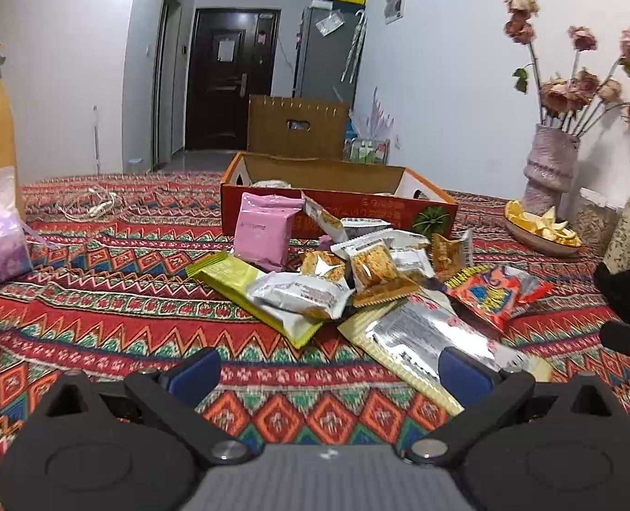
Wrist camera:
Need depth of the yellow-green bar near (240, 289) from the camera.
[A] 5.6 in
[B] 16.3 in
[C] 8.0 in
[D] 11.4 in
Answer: D
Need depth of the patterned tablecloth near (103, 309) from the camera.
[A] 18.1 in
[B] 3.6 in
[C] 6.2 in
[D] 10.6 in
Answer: D
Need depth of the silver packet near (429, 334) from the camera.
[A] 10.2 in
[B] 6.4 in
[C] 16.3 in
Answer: A
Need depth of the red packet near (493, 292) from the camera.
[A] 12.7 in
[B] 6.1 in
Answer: A
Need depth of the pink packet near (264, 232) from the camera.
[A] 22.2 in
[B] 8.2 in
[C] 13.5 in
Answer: C
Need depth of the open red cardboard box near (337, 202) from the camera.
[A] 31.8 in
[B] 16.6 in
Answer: B
